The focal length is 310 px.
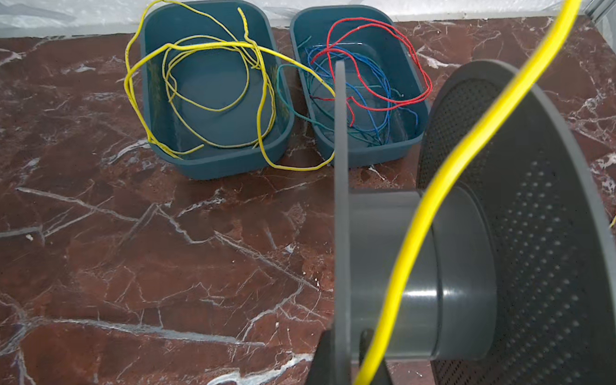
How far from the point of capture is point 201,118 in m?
0.451

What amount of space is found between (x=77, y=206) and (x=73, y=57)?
22.3 centimetres

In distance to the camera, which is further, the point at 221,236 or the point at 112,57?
the point at 112,57

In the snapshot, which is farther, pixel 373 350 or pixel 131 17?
pixel 131 17

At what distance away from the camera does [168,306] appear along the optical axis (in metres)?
0.369

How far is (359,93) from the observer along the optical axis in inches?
18.71

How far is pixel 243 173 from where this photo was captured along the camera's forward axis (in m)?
0.430

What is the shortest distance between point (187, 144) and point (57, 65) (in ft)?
0.739

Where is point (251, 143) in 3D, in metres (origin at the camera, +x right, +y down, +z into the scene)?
(-0.073, -0.064, 0.437)

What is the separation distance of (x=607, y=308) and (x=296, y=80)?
0.472 metres

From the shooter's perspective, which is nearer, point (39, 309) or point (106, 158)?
point (39, 309)

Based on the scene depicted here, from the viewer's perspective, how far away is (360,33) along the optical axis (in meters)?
0.496

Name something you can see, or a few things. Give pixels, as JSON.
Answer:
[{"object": "yellow cable", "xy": [476, 144]}, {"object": "hub", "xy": [418, 275]}, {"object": "perforated flange", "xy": [543, 230]}]

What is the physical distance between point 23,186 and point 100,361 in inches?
8.50

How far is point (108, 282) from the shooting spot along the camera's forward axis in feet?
1.238

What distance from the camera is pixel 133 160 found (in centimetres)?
43.1

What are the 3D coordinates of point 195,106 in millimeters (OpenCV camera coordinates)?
(-153, -113, 456)

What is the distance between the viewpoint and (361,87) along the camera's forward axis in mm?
485
